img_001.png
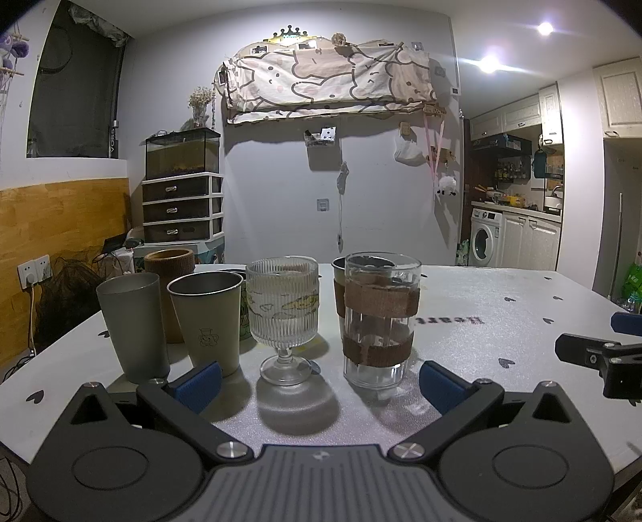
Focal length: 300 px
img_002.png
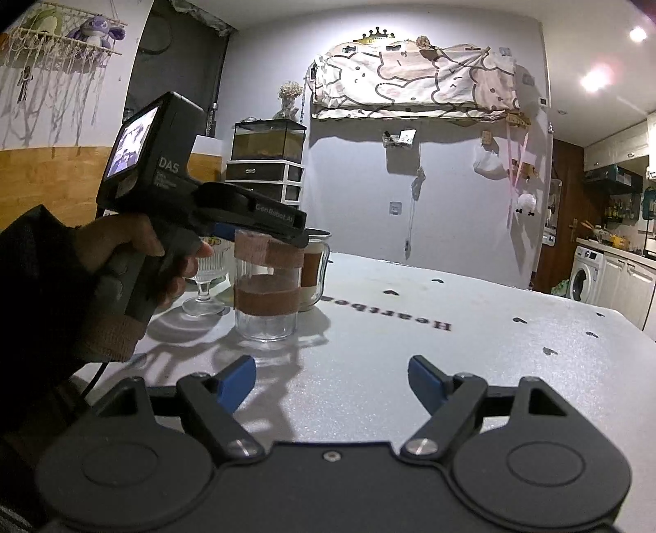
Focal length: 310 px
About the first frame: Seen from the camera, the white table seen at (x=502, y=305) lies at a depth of 51.6 centimeters.
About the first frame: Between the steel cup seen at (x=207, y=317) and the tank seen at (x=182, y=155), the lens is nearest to the steel cup.
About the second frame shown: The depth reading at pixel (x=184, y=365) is 25.0 centimeters.
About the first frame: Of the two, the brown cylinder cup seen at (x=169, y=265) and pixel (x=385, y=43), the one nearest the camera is the brown cylinder cup seen at (x=169, y=265).
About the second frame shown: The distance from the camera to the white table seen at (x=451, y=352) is 32.8 centimeters.
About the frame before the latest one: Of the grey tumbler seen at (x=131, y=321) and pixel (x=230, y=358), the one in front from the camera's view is the grey tumbler seen at (x=131, y=321).
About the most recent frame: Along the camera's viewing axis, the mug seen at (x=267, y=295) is 30.1 centimeters out.
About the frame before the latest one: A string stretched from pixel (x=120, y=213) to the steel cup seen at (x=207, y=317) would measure 142.2 centimeters.
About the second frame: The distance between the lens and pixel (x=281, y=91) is 127.3 centimeters.
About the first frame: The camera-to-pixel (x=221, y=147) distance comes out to 125.2 centimeters.
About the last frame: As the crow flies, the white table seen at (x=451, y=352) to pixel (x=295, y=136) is 130.4 centimeters.
